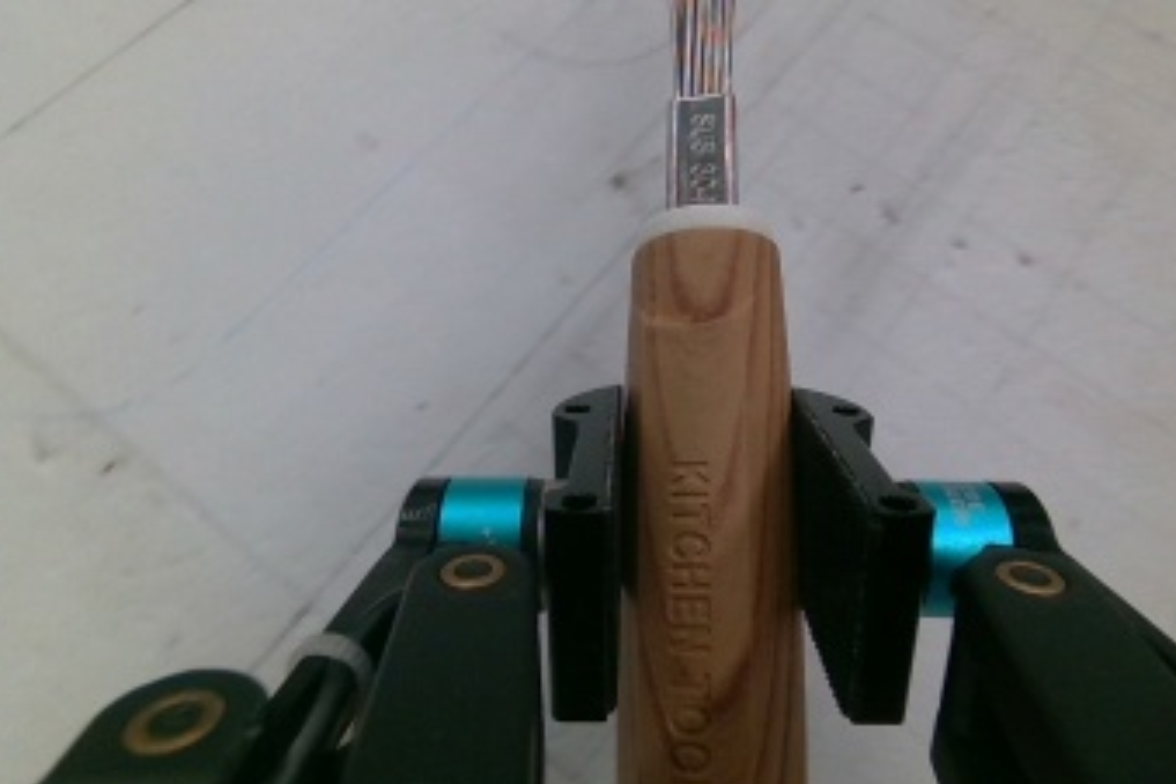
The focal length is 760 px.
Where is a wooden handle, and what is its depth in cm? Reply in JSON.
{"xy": [709, 775], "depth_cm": 8.0}
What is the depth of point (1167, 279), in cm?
16.1
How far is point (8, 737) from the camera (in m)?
0.12
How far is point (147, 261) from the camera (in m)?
0.16
